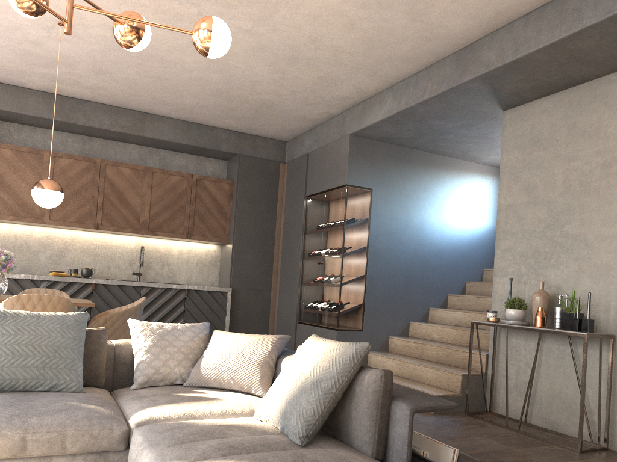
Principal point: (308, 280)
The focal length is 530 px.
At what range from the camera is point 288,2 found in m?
3.84

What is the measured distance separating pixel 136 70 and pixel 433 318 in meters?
4.23

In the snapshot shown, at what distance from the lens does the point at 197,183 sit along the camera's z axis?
7.03 meters

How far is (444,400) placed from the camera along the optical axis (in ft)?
7.00

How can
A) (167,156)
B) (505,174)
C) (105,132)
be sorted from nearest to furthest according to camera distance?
(505,174)
(105,132)
(167,156)

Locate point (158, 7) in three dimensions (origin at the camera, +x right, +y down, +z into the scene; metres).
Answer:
(-1.14, -2.07, 4.04)

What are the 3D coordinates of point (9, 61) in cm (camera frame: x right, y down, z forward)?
(-296, -217, 527)

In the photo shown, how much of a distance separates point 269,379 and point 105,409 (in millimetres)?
879

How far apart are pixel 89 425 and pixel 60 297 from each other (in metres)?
1.62

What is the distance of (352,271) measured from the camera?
19.5ft

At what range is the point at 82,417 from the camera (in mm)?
2354

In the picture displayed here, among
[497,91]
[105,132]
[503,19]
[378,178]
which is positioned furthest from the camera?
[105,132]

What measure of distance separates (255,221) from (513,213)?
3.58 meters

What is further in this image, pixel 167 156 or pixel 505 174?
pixel 167 156

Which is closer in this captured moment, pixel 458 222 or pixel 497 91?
pixel 497 91

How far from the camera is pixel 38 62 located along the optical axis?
5.25 meters

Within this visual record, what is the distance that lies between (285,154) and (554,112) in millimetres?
3859

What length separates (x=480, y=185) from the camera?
6791 millimetres

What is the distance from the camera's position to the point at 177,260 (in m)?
7.27

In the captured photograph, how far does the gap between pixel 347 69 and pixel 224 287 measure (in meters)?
3.23

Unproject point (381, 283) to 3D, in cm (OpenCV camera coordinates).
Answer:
(84, 4, 612)

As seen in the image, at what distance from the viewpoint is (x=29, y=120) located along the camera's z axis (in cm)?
623

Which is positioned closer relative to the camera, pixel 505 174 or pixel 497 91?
pixel 497 91
